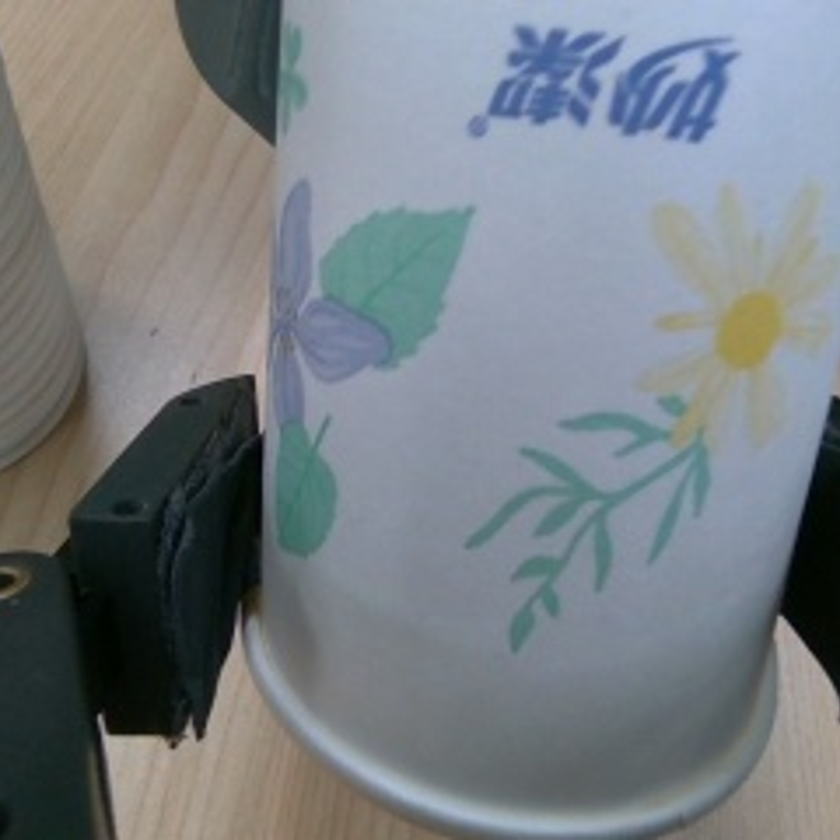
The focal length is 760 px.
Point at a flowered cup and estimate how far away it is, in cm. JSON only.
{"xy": [582, 169], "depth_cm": 5.3}
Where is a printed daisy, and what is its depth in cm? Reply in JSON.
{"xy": [757, 285], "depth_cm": 5.8}
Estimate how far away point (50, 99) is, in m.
0.233
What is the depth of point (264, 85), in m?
0.074
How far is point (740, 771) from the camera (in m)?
0.081
